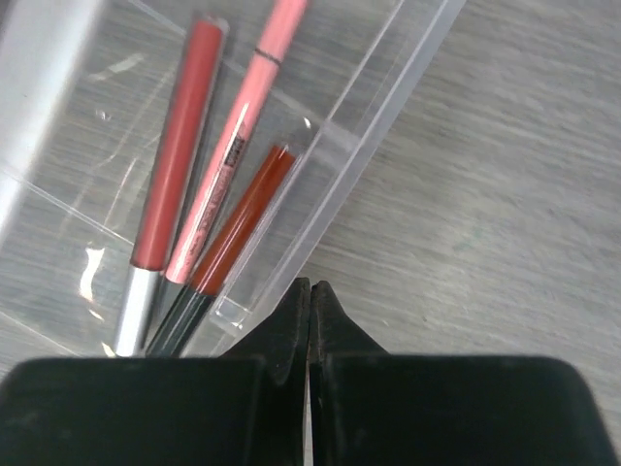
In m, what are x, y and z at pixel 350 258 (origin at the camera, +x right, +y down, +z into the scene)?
(0.017, 0.011, 0.175)

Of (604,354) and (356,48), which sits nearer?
(356,48)

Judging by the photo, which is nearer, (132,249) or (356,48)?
(356,48)

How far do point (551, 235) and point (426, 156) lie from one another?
0.06 metres

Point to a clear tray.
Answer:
(386, 78)

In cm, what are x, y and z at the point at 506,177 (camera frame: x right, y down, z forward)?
(7.8, -2.2, 16.4)

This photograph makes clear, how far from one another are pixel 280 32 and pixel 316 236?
0.08m

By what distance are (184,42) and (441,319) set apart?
0.15 meters

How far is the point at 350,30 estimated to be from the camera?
0.512 feet

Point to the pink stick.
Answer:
(236, 146)

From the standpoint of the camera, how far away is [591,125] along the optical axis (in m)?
0.16

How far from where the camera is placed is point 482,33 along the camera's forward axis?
153 mm

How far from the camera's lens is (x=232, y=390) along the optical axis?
3.3 cm

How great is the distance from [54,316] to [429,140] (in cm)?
18.0

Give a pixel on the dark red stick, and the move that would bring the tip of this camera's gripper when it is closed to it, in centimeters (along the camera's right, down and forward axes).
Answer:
(241, 223), offset (-2.7, -2.3, 1.6)

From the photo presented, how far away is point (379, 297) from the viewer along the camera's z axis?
0.18m

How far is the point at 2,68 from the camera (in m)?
0.17

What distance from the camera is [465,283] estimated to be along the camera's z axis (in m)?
0.17

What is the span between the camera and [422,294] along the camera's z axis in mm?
177

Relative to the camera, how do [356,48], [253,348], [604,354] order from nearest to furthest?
[253,348], [356,48], [604,354]
